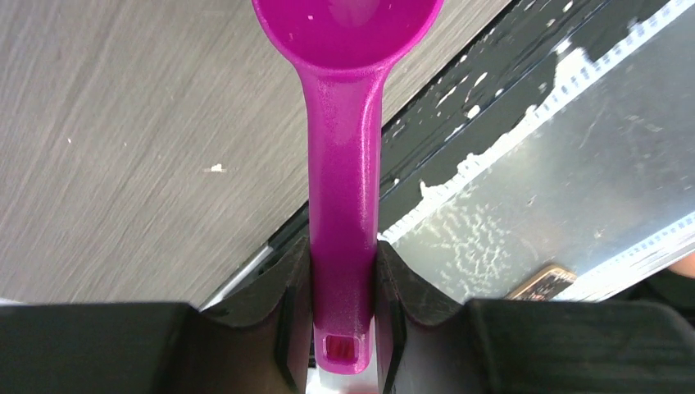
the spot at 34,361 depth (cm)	3
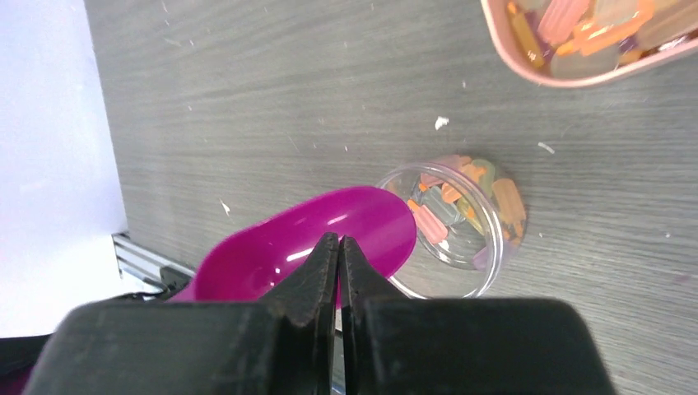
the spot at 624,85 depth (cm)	17
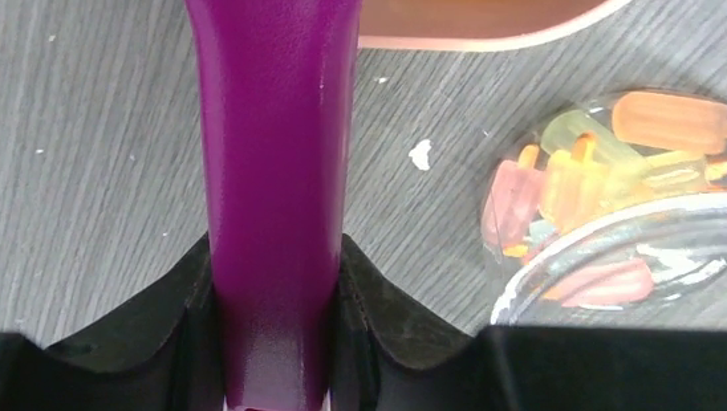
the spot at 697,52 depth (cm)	16
